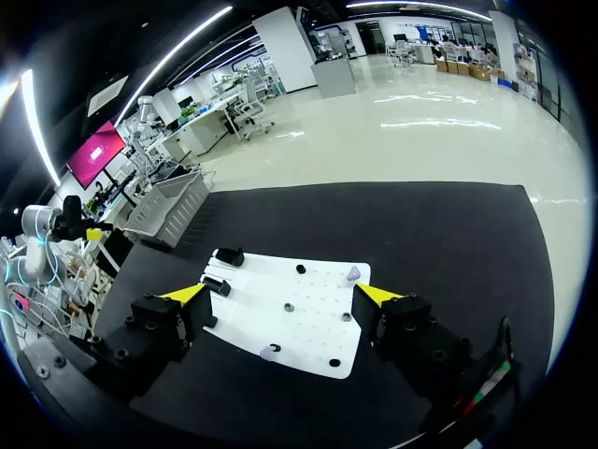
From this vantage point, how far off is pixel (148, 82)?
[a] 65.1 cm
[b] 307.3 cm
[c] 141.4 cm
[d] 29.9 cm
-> [b]
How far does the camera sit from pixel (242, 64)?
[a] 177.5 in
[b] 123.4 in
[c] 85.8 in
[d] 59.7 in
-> [a]
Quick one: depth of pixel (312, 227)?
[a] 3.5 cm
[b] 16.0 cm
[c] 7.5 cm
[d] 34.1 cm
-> [d]
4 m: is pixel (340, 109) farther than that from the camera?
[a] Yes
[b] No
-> [b]
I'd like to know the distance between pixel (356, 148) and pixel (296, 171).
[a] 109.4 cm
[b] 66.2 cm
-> [b]
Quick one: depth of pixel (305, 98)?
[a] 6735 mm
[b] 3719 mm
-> [b]
